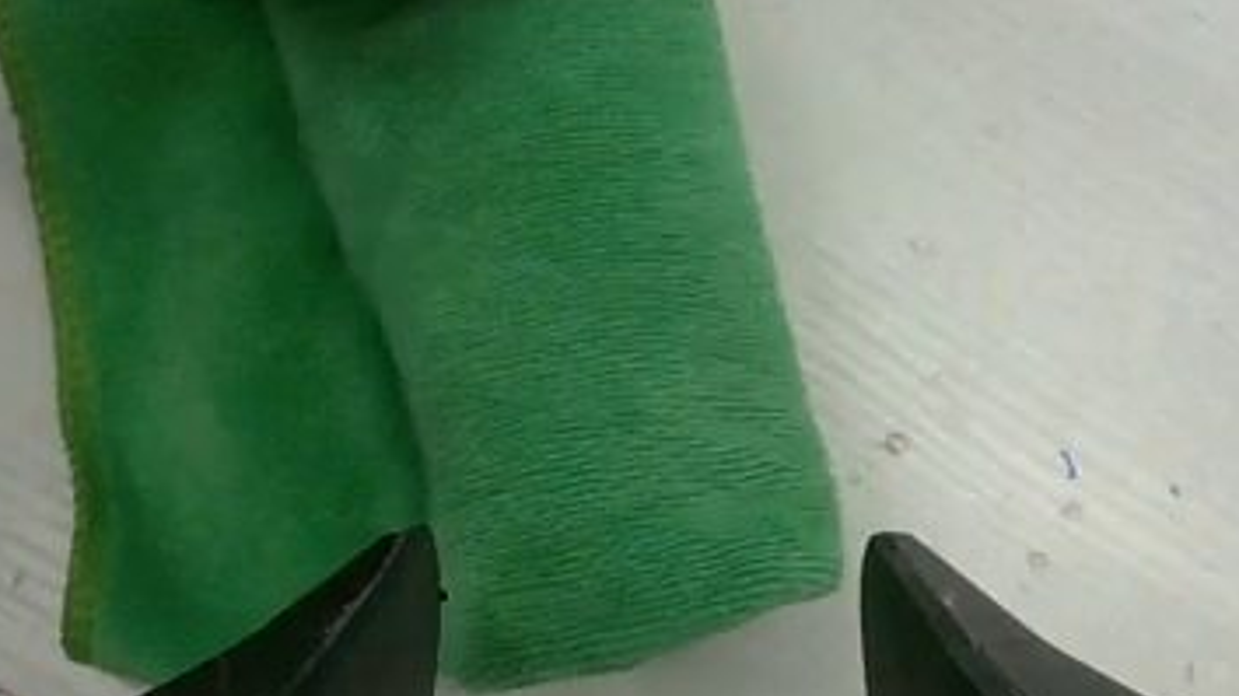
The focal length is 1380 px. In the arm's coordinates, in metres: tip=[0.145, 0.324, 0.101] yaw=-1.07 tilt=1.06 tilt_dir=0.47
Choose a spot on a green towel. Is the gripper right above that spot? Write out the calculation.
Green towel: at (404, 239)
Where the gripper would land: (639, 581)
Offset right in the picture ≈ -0.032 m
Offset up in the picture ≈ 0.047 m
Picture right, in the arm's axes = (cos(yaw), sin(yaw)) = (cos(-1.07), sin(-1.07)) = (0.480, -0.877)
Picture up, in the arm's axes = (-sin(yaw), cos(yaw)) = (0.877, 0.480)
Move = offset right × picture right + offset up × picture up = -0.032 × (0.480, -0.877) + 0.047 × (0.877, 0.480) = (0.026, 0.051) m
Goal = tip + move = (0.145, 0.324) + (0.026, 0.051) = (0.171, 0.375) m
Length of the move = √(0.026² + 0.051²) = 0.057 m
Lined up (within 0.02 m)? 0.057 ≥ 0.02, so no
